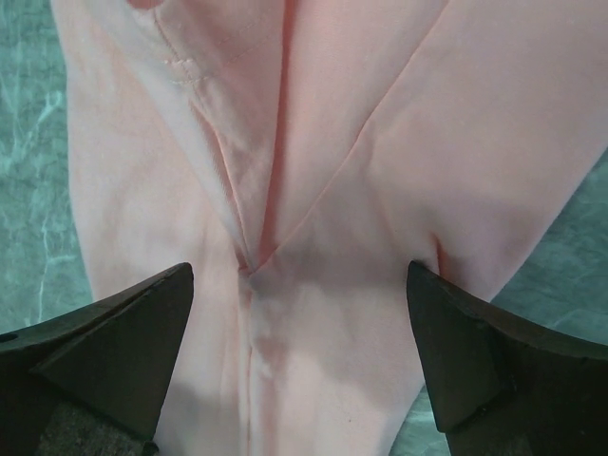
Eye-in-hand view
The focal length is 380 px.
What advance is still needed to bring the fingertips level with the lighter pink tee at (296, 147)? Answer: 37 mm
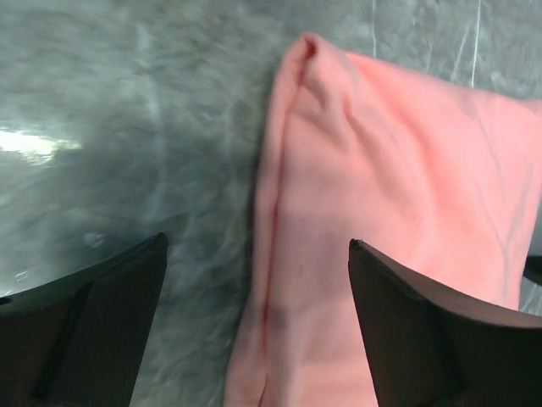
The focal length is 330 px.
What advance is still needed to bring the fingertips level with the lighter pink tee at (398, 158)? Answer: 60 mm
